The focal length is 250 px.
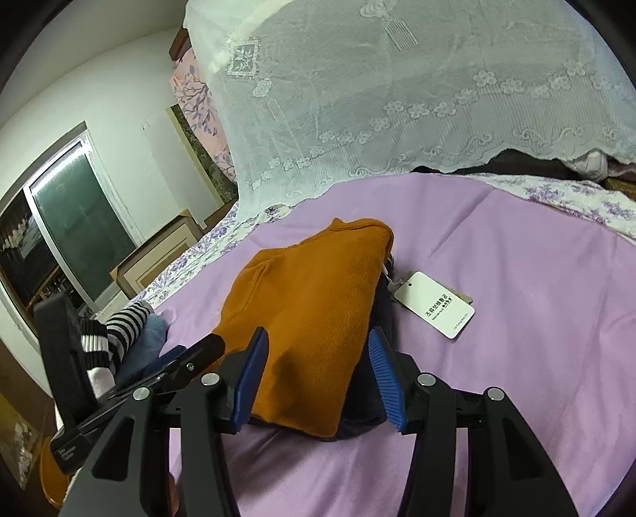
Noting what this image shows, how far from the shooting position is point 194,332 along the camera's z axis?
1.308 ft

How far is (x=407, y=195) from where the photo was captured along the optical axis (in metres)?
0.42

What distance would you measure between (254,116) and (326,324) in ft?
2.59

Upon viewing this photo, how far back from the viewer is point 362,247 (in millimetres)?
219

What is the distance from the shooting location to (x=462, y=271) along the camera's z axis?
266mm

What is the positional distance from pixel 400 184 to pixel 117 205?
1.55m

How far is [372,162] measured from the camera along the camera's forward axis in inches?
23.90

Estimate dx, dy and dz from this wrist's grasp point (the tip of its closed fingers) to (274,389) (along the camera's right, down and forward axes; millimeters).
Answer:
(-29, 37, 7)

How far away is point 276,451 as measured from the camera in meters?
0.18

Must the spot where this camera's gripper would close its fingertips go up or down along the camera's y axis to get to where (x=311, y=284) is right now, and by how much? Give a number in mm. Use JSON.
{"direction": "up", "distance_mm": 24}

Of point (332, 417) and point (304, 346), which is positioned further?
point (304, 346)

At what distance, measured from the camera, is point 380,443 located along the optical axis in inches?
6.37

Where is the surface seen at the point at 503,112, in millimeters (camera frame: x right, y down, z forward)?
(371, -317, 313)

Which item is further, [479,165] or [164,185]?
[164,185]

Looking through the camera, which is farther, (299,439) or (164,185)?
(164,185)

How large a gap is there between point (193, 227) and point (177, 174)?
362mm

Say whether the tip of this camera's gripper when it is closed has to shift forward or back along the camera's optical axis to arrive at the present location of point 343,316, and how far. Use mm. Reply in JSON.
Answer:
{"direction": "forward", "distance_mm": 37}

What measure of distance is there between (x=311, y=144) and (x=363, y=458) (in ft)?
2.40

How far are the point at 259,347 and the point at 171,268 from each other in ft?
2.72

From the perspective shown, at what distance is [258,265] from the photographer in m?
0.25

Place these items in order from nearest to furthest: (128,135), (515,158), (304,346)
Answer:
(304,346)
(515,158)
(128,135)

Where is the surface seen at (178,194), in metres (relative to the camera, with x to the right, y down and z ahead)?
(-0.882, -0.463, 1.297)

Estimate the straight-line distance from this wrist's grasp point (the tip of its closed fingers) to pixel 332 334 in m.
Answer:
0.03

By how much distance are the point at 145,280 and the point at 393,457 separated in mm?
1536

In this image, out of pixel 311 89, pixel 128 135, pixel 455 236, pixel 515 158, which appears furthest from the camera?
pixel 128 135

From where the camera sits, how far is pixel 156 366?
189 millimetres

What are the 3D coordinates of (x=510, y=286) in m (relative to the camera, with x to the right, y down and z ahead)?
(0.218, 0.020, 0.218)
